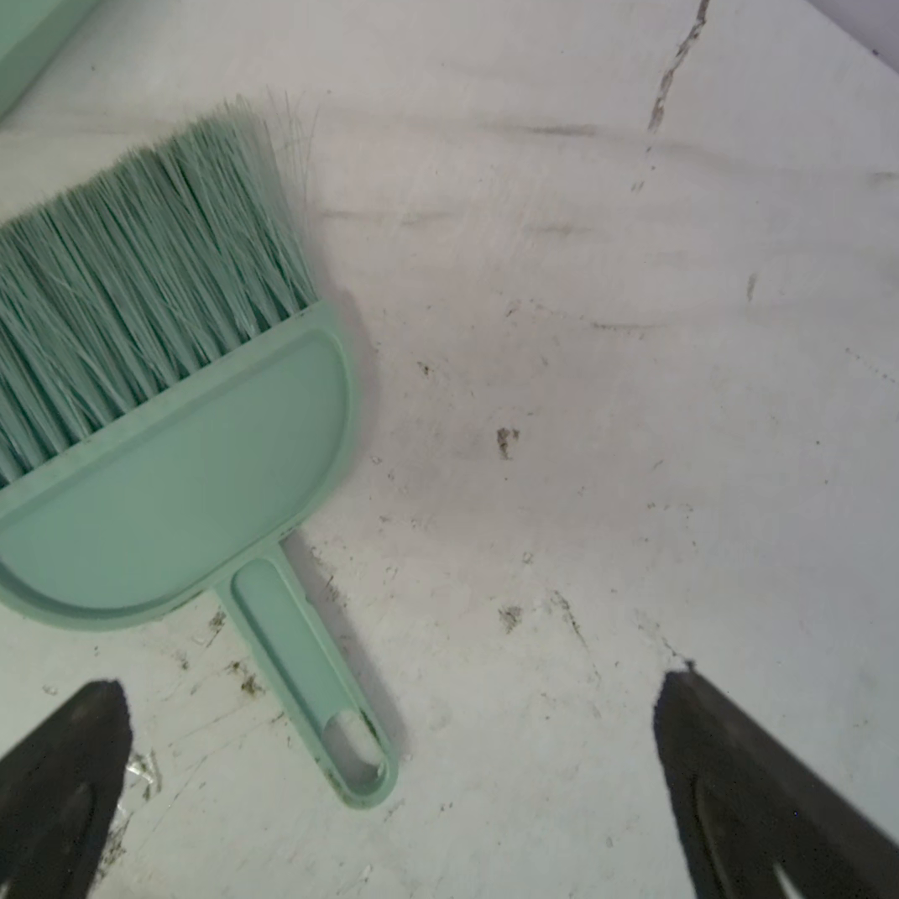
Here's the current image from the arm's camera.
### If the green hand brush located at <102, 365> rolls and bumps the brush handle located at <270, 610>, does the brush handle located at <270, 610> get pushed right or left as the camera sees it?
right

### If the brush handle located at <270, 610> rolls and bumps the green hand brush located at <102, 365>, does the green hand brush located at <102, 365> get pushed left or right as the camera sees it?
left

